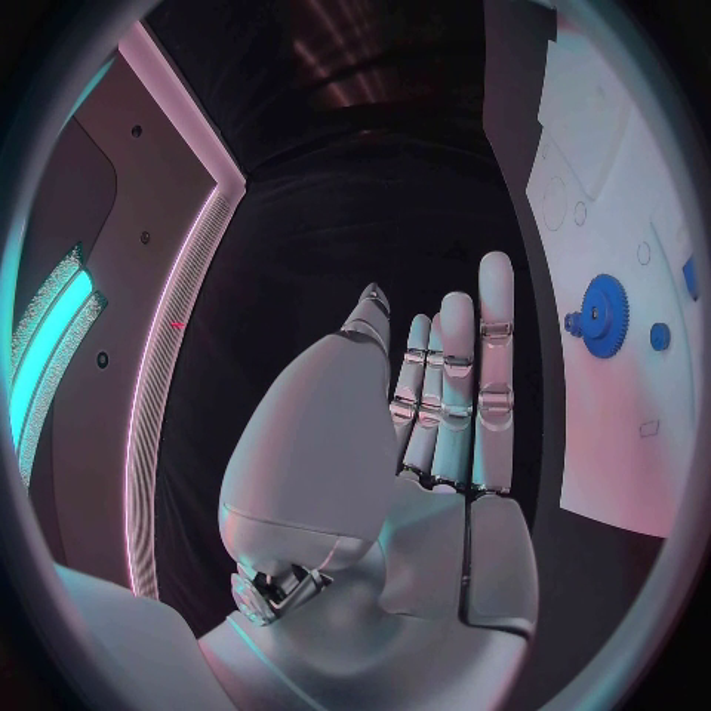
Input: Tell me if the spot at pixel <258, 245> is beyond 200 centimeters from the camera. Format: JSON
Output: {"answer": false}
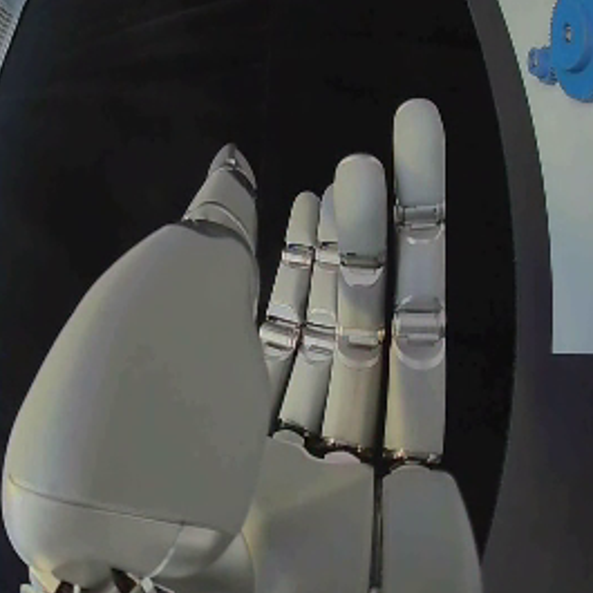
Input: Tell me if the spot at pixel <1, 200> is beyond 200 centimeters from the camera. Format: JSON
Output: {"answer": false}
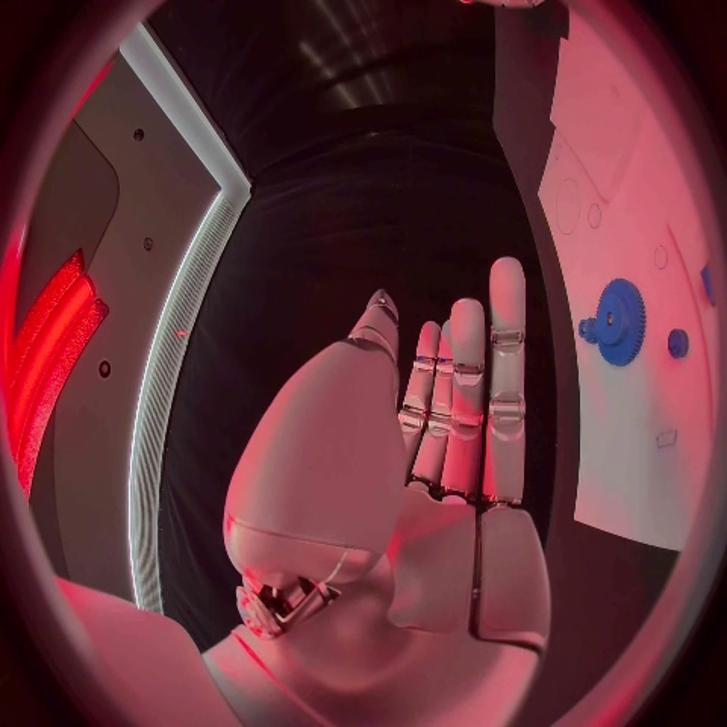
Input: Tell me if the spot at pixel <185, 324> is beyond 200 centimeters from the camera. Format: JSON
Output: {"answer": false}
